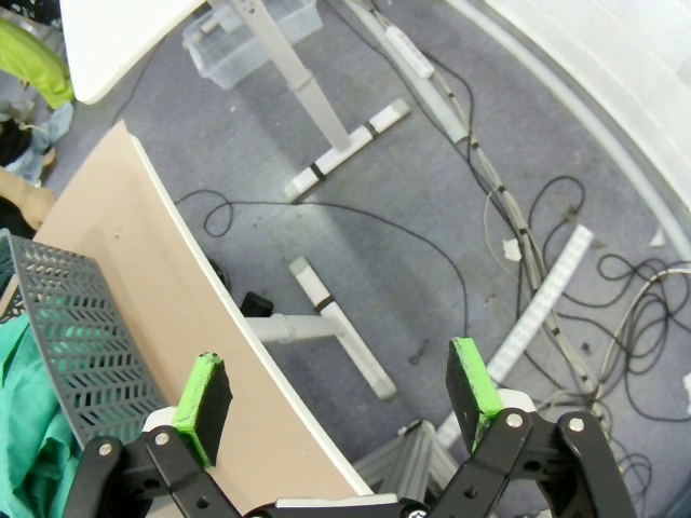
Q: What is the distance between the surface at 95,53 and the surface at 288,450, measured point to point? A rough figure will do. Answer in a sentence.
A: The distance of the surface at 95,53 from the surface at 288,450 is about 0.62 m.
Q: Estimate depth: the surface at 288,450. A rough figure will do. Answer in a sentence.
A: The surface at 288,450 appears at a camera distance of 0.30 m.
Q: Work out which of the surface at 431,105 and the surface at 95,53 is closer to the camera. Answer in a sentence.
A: Of the surface at 431,105 and the surface at 95,53, the shallower in depth is the surface at 95,53.
